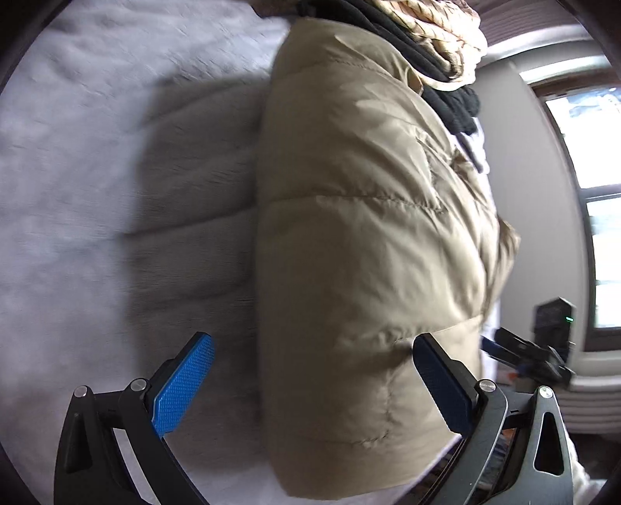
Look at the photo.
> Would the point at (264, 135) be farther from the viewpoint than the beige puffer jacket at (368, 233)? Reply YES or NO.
YES
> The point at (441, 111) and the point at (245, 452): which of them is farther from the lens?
point at (441, 111)
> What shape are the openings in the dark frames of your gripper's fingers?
Roughly triangular
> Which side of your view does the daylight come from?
The right side
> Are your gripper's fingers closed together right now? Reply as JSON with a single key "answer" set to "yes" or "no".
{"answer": "no"}
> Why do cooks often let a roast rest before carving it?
Resting helps the meat hold on to more of its juices when it is cut.
